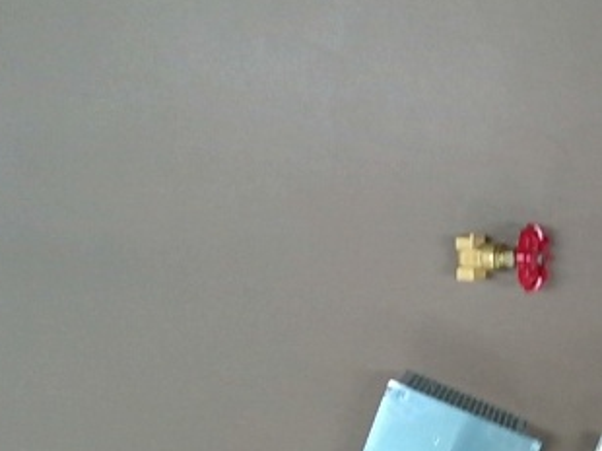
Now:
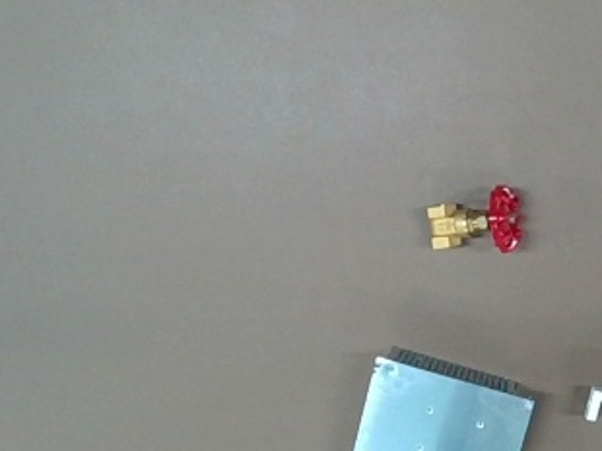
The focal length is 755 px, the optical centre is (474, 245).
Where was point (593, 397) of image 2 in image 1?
[601, 446]
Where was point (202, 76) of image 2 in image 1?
[247, 81]
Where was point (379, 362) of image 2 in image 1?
[391, 386]
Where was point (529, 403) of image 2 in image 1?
[536, 445]
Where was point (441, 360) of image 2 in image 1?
[453, 390]
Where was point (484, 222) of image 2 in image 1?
[511, 259]
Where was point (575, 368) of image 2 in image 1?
[587, 413]
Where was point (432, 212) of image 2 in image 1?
[460, 242]
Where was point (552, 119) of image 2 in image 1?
[592, 162]
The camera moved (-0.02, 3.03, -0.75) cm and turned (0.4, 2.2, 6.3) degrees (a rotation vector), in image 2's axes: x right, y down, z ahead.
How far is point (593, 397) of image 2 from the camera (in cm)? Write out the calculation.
Same point in image 1: (601, 446)
Lens distortion: small
Without the rotation = (601, 446) rotated by (-0.4, -2.2, -6.3) degrees = (593, 437)
Shift in y = 437 - 397 = 40 px
Pixels from centre = 437 - 245 = 192 px
Depth = (focal length * move down - pixels from centre * move ahead) / shift = (755 * 3.03 - 192 * (-0.75)) / 40 = (2287.65 - (-144)) / 40 = 2431.65 / 40 = 60.8 cm
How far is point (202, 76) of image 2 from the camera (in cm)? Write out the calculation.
Same point in image 1: (247, 81)
Lens distortion: small
Without the rotation = (247, 81) rotated by (-0.4, -2.2, -6.3) degrees = (199, 112)
Shift in y = 112 - 76 = 36 px
Pixels from centre = 112 - 245 = -133 px
Depth = (focal length * move down - pixels from centre * move ahead) / shift = (755 * 3.03 - (-133) * (-0.75)) / 36 = (2287.65 - 99.75) / 36 = 2187.9 / 36 = 60.8 cm
